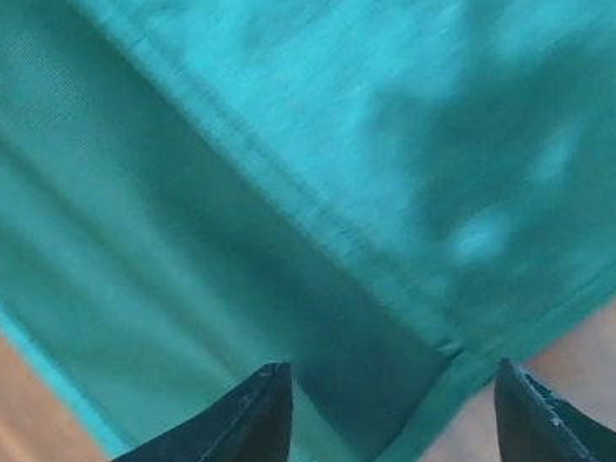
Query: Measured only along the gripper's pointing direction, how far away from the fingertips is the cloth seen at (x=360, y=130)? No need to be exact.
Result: 2 in
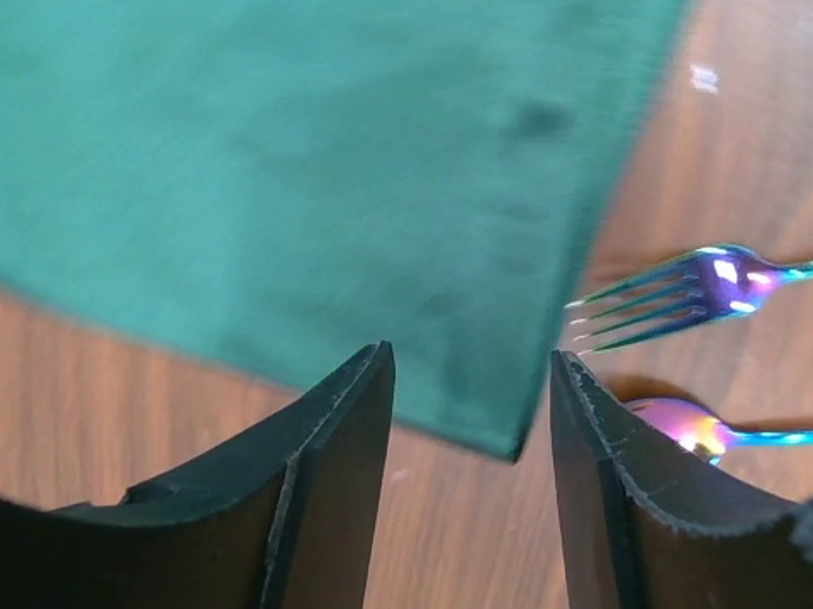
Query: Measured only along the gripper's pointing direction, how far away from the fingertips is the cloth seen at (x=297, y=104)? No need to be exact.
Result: 4 in
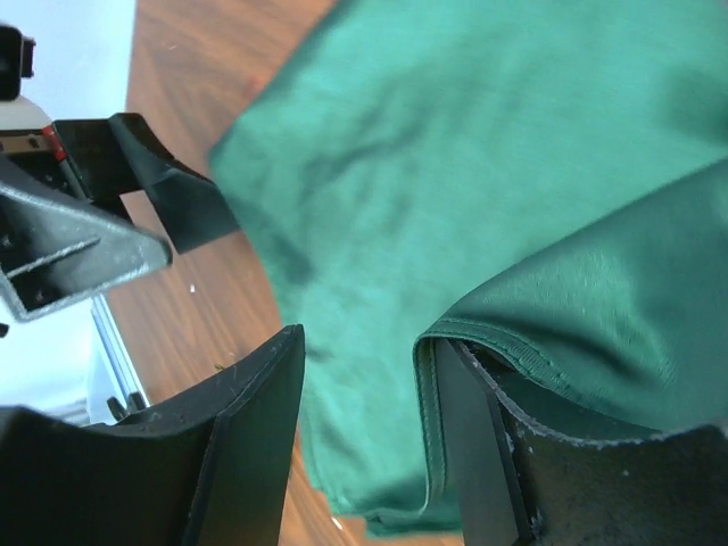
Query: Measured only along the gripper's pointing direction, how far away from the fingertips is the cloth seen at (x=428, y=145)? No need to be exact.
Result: 3 in
